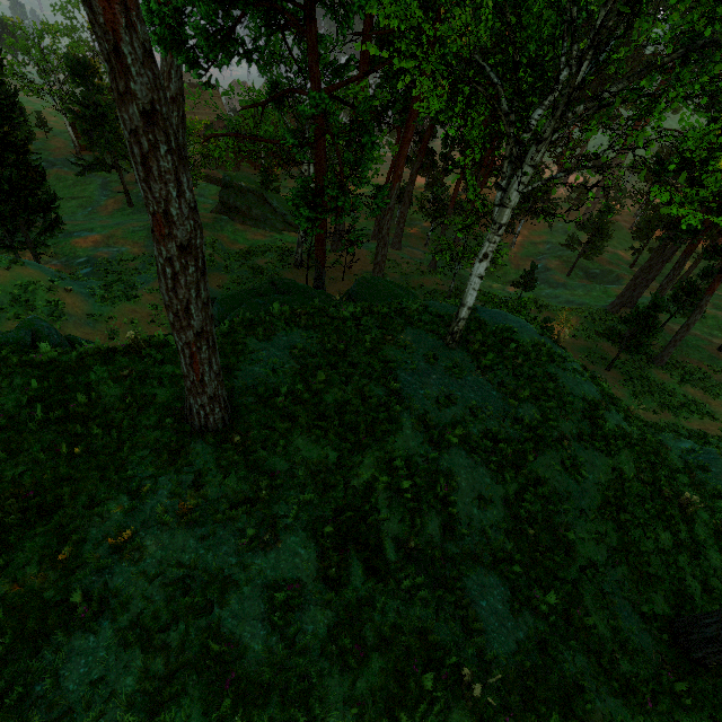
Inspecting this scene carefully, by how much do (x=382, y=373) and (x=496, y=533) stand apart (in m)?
5.22

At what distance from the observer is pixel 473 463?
980cm

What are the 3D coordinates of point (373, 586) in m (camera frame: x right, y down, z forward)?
(0.25, 4.38, 7.02)

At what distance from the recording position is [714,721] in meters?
8.26

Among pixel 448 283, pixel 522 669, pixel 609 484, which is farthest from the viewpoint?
pixel 448 283

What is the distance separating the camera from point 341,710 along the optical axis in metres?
5.56

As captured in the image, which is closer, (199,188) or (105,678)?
(105,678)

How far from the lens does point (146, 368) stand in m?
9.69

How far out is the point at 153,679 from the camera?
5.39 m

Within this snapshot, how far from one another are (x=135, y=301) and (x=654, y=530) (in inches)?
1117

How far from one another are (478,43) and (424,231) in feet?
135

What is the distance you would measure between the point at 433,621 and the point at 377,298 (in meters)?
13.4

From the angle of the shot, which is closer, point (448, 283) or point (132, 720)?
point (132, 720)

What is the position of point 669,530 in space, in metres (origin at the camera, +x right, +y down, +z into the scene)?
(10.48, 5.77, 12.27)

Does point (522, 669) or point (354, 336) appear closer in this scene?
point (522, 669)

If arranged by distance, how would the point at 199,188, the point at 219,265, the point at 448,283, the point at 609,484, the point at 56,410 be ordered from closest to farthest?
the point at 56,410 < the point at 609,484 < the point at 219,265 < the point at 448,283 < the point at 199,188

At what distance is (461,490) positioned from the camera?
9.31 m

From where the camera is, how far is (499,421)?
1084 centimetres

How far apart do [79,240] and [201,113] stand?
49.0 metres

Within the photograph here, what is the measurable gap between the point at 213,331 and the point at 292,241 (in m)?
33.6

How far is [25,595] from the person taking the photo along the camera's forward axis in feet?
19.3

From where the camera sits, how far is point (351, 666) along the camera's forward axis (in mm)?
5883

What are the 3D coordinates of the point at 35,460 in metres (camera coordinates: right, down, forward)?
(-6.73, 2.07, 7.47)
